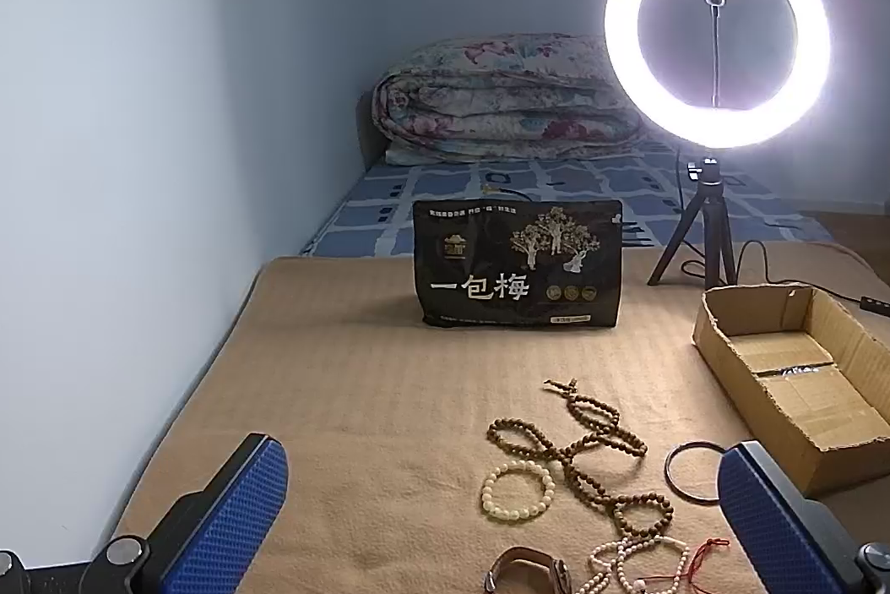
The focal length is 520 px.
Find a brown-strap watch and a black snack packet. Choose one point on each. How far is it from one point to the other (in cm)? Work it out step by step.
Brown-strap watch: pixel (559, 574), depth ≈ 30.9 cm
Black snack packet: pixel (512, 262), depth ≈ 58.6 cm
Offset across the image ≈ 22.4 cm
Depth offset = 58.6 - 30.9 = 27.7 cm
Distance = sqrt(offset across the image^2 + depth offset^2) = sqrt(22.4^2 + 27.7^2) = 35.6 cm
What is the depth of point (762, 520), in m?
0.084
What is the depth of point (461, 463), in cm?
42.3
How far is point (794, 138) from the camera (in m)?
1.774
